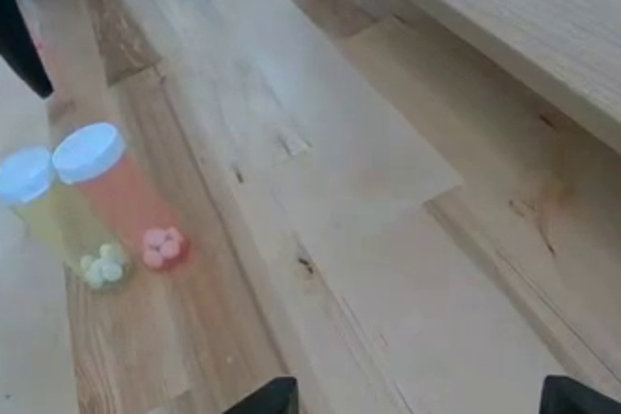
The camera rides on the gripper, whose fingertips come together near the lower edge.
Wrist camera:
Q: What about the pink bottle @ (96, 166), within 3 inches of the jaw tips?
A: no
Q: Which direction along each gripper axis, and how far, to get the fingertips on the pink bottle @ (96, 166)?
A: left: 4.3 inches, up: 0.9 inches, forward: 5.0 inches
